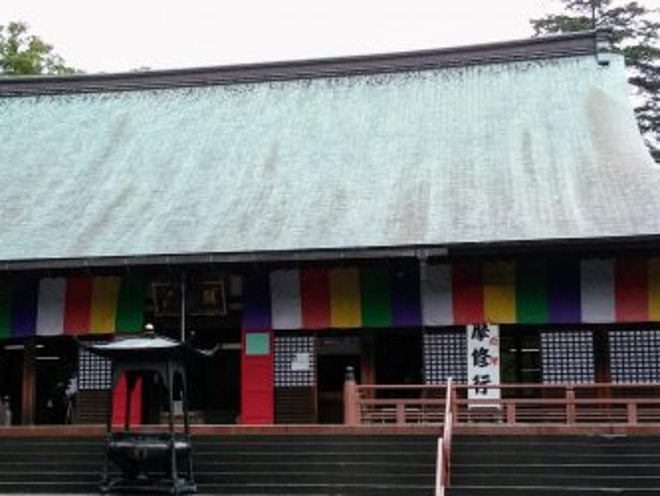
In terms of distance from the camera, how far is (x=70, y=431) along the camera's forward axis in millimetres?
16032

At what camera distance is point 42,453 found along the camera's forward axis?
15331 millimetres

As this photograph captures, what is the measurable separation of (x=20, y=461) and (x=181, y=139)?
35.6ft

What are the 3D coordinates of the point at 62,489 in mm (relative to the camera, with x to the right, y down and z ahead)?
(-3439, 3107, 14052)

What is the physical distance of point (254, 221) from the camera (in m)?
20.1

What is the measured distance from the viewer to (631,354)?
18696 mm

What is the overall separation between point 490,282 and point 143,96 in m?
11.3

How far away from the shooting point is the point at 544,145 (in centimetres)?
2235

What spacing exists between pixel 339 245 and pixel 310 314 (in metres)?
1.48

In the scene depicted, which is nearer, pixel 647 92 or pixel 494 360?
pixel 494 360

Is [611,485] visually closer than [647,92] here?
Yes

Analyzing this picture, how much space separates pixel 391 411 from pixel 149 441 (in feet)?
14.7

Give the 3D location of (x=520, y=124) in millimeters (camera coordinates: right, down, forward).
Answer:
(3835, -2511, 23418)

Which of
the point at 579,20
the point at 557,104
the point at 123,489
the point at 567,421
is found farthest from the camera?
the point at 579,20

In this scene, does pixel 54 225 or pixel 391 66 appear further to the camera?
pixel 391 66

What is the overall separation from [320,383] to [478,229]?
431 centimetres

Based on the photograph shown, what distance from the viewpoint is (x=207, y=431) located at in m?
16.1

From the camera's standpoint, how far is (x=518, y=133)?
2301 cm

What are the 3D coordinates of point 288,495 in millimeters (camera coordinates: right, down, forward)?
(-505, 3006, 13549)

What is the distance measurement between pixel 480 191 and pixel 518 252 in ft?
8.09

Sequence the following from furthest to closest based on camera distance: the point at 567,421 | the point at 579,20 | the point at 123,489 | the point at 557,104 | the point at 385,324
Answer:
the point at 579,20
the point at 557,104
the point at 385,324
the point at 567,421
the point at 123,489

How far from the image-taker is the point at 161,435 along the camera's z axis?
13557mm

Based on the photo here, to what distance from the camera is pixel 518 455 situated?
14727 millimetres
